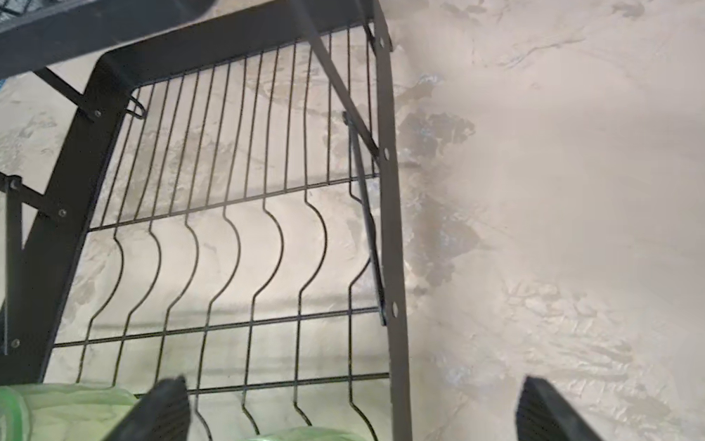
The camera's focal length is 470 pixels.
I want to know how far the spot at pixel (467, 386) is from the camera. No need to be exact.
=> 299 millimetres.
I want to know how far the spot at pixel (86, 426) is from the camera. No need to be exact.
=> 293 millimetres.
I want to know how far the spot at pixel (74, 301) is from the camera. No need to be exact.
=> 398 millimetres.
